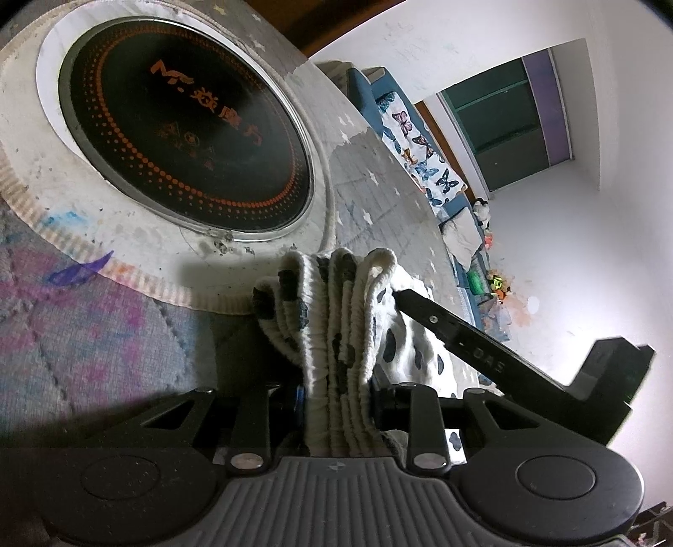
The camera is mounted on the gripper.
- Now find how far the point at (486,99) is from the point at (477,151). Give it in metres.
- approx 0.708 metres
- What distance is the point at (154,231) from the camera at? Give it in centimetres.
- 12.6 centimetres.
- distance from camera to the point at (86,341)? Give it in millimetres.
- It's about 84 millimetres away.
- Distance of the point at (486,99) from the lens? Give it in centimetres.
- The point at (486,99) sits about 251.3 centimetres away.
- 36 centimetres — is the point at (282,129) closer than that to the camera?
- Yes.
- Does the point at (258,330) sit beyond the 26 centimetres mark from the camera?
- No.
